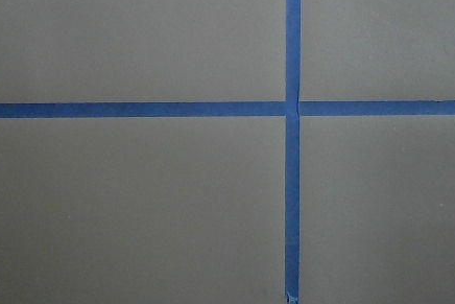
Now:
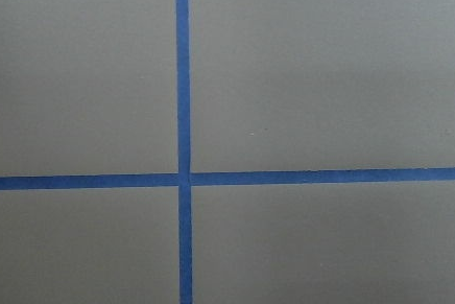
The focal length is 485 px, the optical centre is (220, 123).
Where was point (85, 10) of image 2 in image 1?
out of view
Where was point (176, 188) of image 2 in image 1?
[283, 118]
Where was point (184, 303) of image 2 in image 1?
[289, 245]
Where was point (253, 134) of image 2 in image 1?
[370, 58]
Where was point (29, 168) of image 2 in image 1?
[119, 93]
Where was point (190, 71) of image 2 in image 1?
out of view
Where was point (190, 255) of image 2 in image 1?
[297, 192]
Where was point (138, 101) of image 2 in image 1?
[241, 19]
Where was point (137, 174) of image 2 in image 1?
[239, 102]
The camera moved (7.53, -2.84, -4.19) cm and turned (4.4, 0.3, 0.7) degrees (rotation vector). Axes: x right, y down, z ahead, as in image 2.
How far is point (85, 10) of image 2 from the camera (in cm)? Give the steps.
Same point in image 1: out of view, so can't triangulate
Depth by eye ≈ 37.3 cm
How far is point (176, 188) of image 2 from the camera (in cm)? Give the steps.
Same point in image 1: (283, 118)
Lens distortion: small
Without the rotation = (283, 118) rotated by (-4.4, -0.3, -0.7) degrees = (281, 155)
Shift in x = 281 - 176 = 105 px
Pixels from centre = 281 - 220 = 61 px
Depth = (focal length × move right - pixels from centre × move ahead) / shift = (485 × 7.53 - 61 × (-4.19)) / 105 = (3652.05 - (-255.59)) / 105 = 3907.64 / 105 = 37.2 cm
